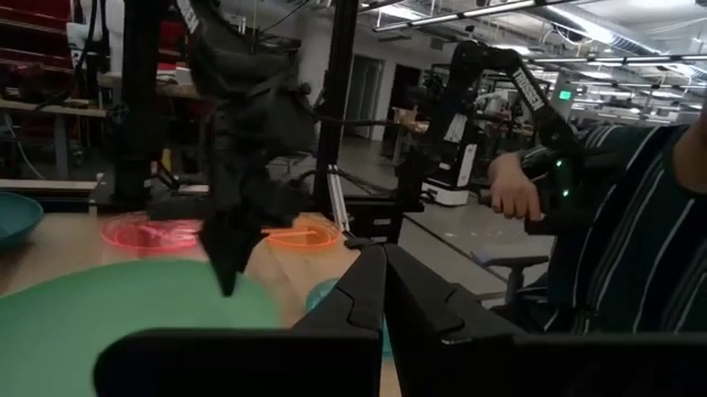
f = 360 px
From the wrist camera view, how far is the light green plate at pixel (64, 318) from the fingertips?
About 372 millimetres.

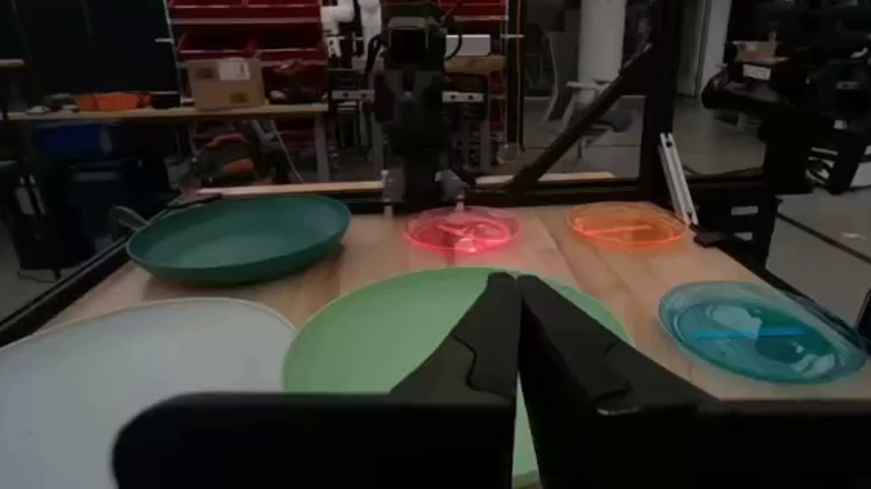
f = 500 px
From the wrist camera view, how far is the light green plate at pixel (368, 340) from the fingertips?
About 325 millimetres.

